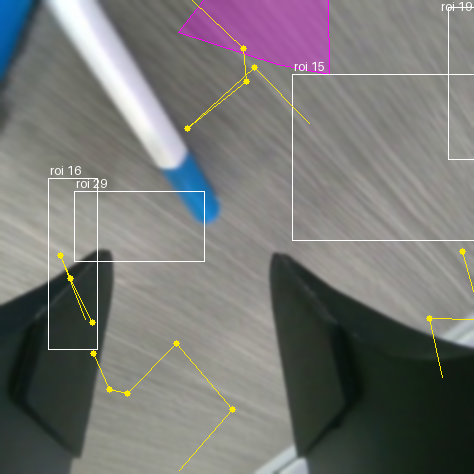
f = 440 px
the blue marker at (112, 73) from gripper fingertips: 6.7 centimeters
